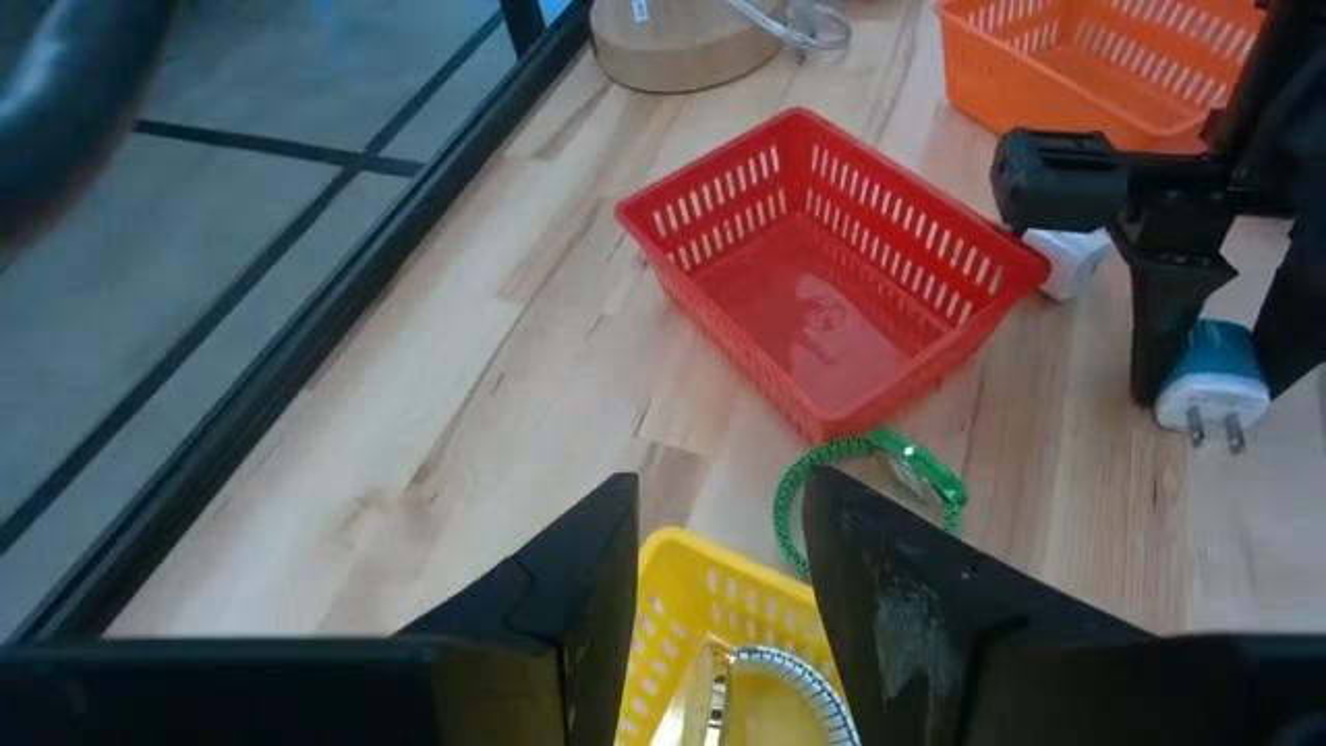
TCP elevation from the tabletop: 15.7 cm.
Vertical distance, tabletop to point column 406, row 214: 1.7 cm.
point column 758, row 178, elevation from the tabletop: 3.2 cm.
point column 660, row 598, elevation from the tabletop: 4.3 cm.
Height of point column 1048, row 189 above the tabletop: 10.1 cm.
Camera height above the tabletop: 25.8 cm.
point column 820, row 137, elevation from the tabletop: 4.6 cm.
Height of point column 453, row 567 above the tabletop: 0.0 cm.
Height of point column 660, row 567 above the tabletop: 5.3 cm.
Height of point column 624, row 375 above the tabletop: 0.0 cm.
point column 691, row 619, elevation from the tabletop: 2.3 cm.
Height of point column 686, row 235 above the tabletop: 2.5 cm.
